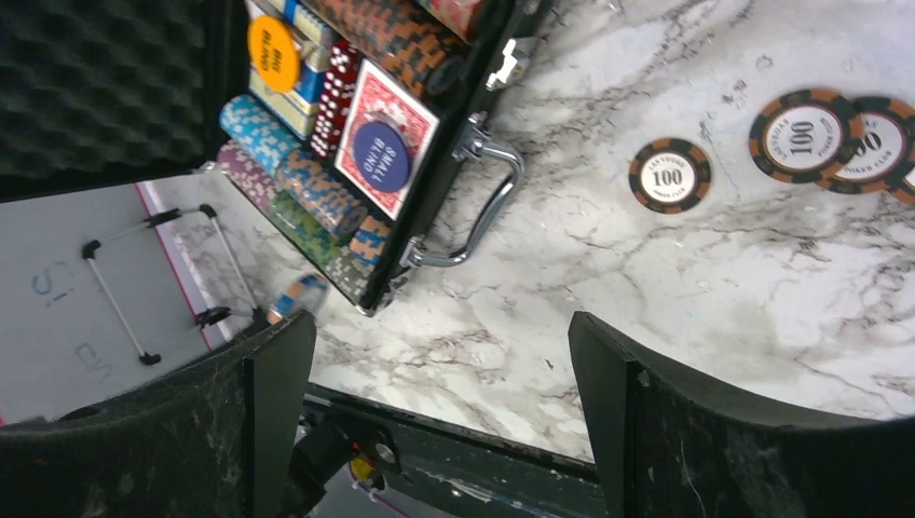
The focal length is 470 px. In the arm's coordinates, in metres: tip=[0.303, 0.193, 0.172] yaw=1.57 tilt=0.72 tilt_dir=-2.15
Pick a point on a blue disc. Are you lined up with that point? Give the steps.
Blue disc: at (379, 148)
Where the gripper would land if it went straight down: (619, 184)
Offset right in the image ≈ -0.144 m
Offset up in the image ≈ 0.007 m
Image right, in the arm's axes = (cos(yaw), sin(yaw)) = (cos(1.57), sin(1.57)) = (0.001, 1.000)
Image up, in the arm's axes = (-sin(yaw), cos(yaw)) = (-1.000, 0.001)
Move = offset right · image right + offset up · image up = -0.144 · (0.001, 1.000) + 0.007 · (-1.000, 0.001) = (-0.007, -0.144) m
Goal = tip + move = (0.303, 0.193) + (-0.007, -0.144) = (0.296, 0.049) m
Distance to move = √((-0.007)² + (-0.144)²) = 0.144 m
Lined up (within 0.02 m)? 0.144 ≥ 0.02, so no
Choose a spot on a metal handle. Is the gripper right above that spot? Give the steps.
Metal handle: at (478, 148)
Where the gripper would land if it went straight down: (619, 184)
Offset right in the image ≈ -0.072 m
Offset up in the image ≈ 0.016 m
Image right, in the arm's axes = (cos(yaw), sin(yaw)) = (cos(1.57), sin(1.57)) = (0.001, 1.000)
Image up, in the arm's axes = (-sin(yaw), cos(yaw)) = (-1.000, 0.001)
Move = offset right · image right + offset up · image up = -0.072 · (0.001, 1.000) + 0.016 · (-1.000, 0.001) = (-0.016, -0.072) m
Goal = tip + move = (0.303, 0.193) + (-0.016, -0.072) = (0.287, 0.121) m
Distance to move = √((-0.016)² + (-0.072)²) = 0.074 m
Lined up (within 0.02 m)? 0.074 ≥ 0.02, so no
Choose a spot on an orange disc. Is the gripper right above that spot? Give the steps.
Orange disc: at (271, 45)
Where the gripper would land if it went straight down: (619, 184)
Offset right in the image ≈ -0.229 m
Offset up in the image ≈ 0.066 m
Image right, in the arm's axes = (cos(yaw), sin(yaw)) = (cos(1.57), sin(1.57)) = (0.001, 1.000)
Image up, in the arm's axes = (-sin(yaw), cos(yaw)) = (-1.000, 0.001)
Move = offset right · image right + offset up · image up = -0.229 · (0.001, 1.000) + 0.066 · (-1.000, 0.001) = (-0.066, -0.229) m
Goal = tip + move = (0.303, 0.193) + (-0.066, -0.229) = (0.237, -0.036) m
Distance to move = √((-0.066)² + (-0.229)²) = 0.238 m
Lined up (within 0.02 m)? 0.238 ≥ 0.02, so no
